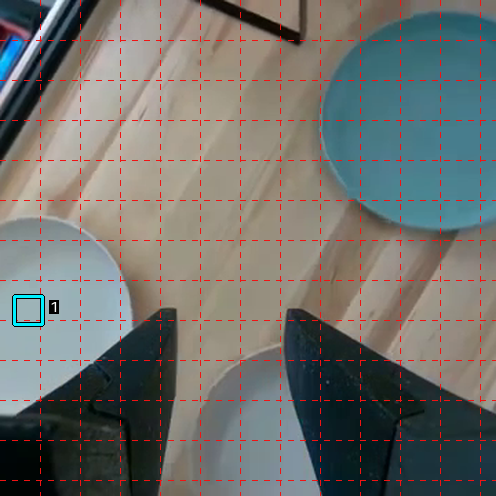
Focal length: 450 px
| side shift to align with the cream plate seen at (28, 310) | 6.9 inches left |
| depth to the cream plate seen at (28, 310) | 17.0 inches |
